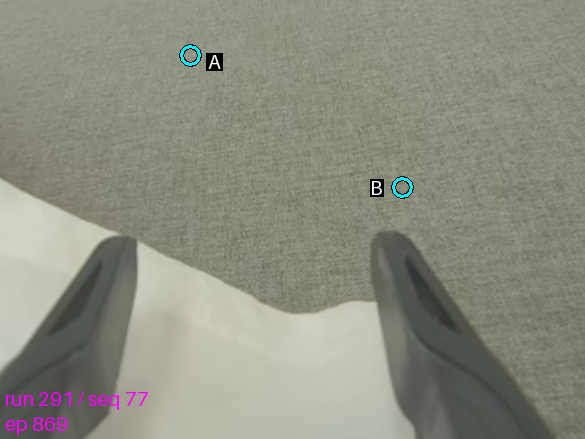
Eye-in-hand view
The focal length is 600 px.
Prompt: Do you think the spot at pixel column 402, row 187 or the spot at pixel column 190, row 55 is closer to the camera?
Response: the spot at pixel column 402, row 187

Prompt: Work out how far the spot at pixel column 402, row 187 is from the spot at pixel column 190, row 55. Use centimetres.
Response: about 12.1 centimeters

